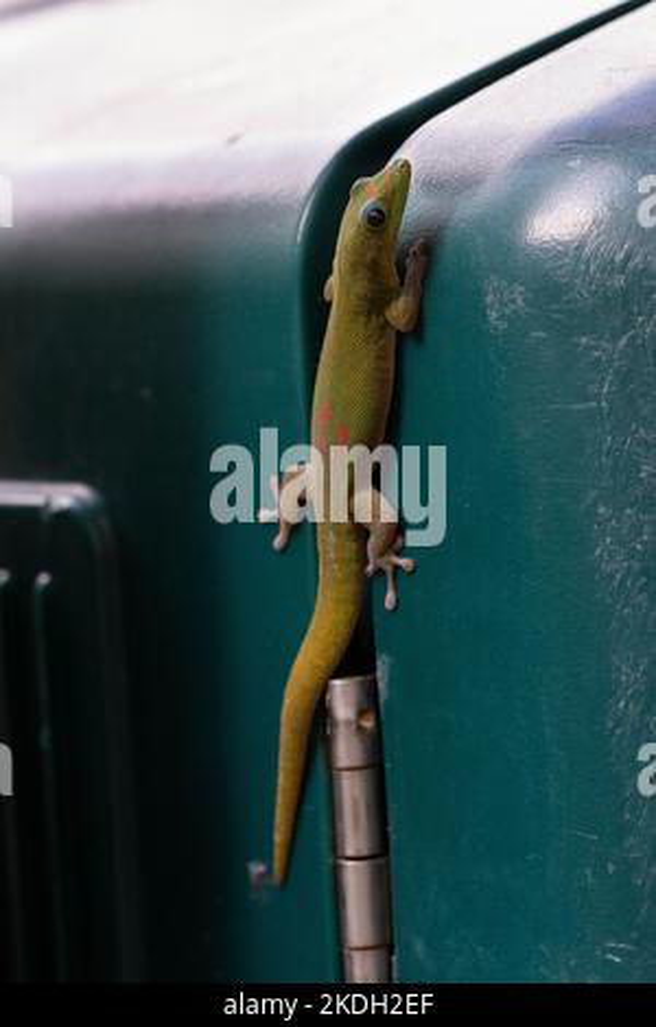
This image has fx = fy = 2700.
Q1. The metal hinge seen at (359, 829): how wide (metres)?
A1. 0.008m.

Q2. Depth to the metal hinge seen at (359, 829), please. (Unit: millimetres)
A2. 407mm.

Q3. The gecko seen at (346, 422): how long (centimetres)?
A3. 11.0cm.

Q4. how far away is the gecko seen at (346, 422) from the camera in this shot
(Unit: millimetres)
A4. 407mm.

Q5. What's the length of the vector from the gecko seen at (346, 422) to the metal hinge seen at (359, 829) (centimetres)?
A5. 6.1cm.

